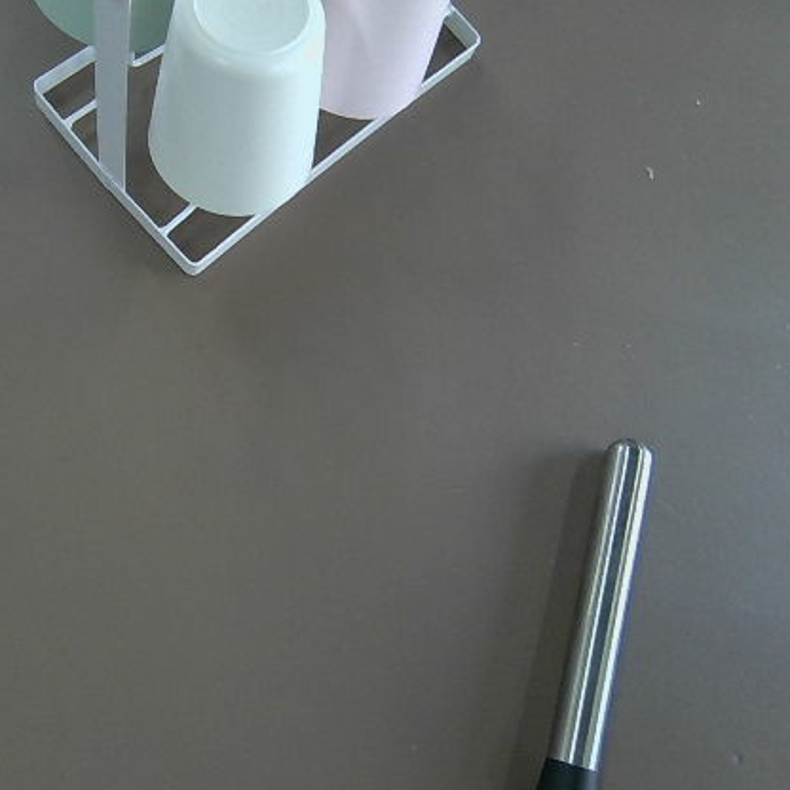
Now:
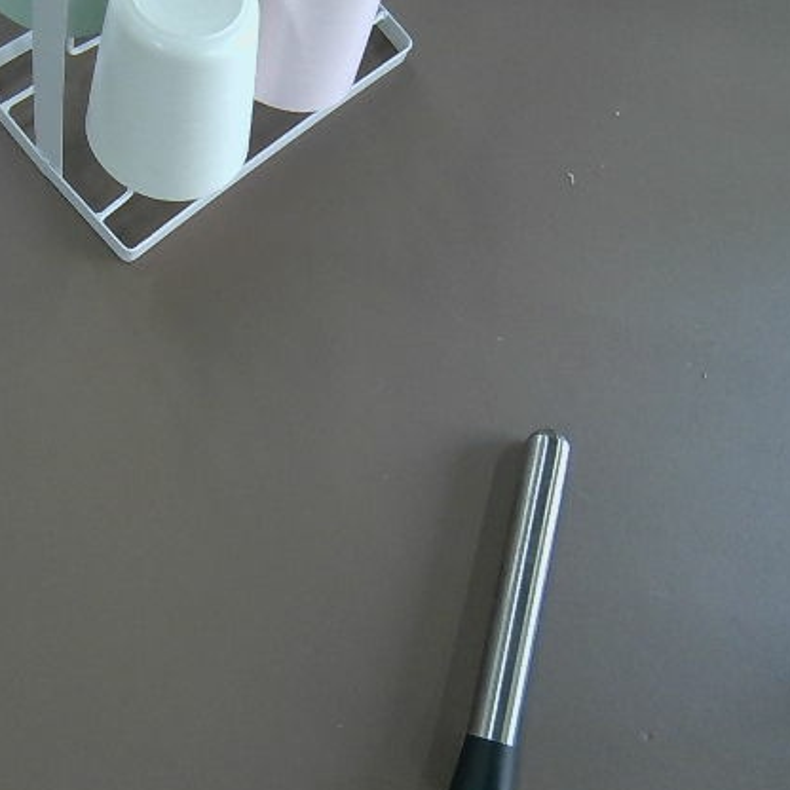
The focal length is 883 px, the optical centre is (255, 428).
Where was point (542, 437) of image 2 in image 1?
[622, 448]
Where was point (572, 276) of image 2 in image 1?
[652, 276]
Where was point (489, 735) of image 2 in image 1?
[570, 759]
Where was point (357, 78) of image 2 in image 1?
[424, 79]
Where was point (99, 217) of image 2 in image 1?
[163, 231]
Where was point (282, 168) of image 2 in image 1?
[346, 173]
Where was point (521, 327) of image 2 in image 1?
[598, 332]
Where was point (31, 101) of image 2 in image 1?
[93, 116]
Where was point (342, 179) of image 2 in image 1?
[409, 183]
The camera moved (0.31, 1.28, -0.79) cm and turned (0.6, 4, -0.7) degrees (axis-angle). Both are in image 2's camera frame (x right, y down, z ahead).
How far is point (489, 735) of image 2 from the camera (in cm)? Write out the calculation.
In image 1: (570, 759)
Lens distortion: small
Corrected for the turn = (570, 759) rotated by (-0.6, -4, 0.7) degrees = (499, 766)
Shift in y = 766 - 735 = 31 px
Pixels from centre = 766 - 428 = 338 px
Depth = (focal length · move down - pixels from centre · move ahead) / shift = (883 · 1.28 - 338 · (-0.79)) / 31 = (1130.24 - (-267.02)) / 31 = 1397.26 / 31 = 45.1 cm
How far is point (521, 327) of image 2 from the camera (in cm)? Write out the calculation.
In image 1: (598, 332)
Lens distortion: small
Corrected for the turn = (598, 332) rotated by (-0.6, -4, 0.7) degrees = (530, 347)
Shift in y = 347 - 327 = 20 px
Pixels from centre = 347 - 428 = -81 px
Depth = (focal length · move down - pixels from centre · move ahead) / shift = (883 · 1.28 - (-81) · (-0.79)) / 20 = (1130.24 - 63.99) / 20 = 1066.25 / 20 = 53.3 cm
